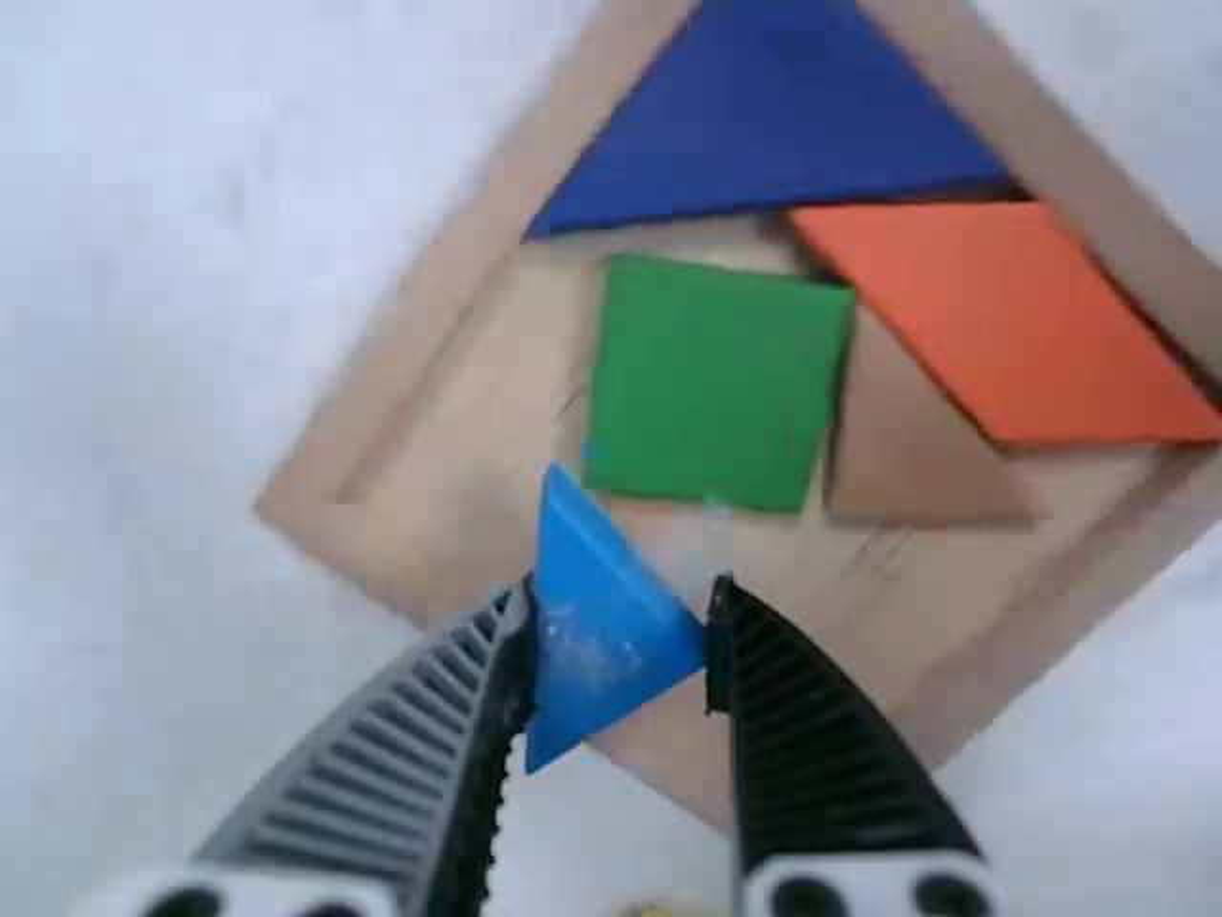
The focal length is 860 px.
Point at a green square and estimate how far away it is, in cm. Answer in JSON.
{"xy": [718, 383], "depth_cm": 13.1}
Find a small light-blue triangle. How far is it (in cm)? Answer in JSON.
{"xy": [598, 619], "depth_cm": 11.4}
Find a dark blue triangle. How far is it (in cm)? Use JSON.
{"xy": [764, 106], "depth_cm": 11.7}
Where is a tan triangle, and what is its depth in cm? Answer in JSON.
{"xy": [917, 459], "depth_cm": 13.7}
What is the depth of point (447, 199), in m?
0.131
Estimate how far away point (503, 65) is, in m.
0.125
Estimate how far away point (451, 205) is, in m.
0.132
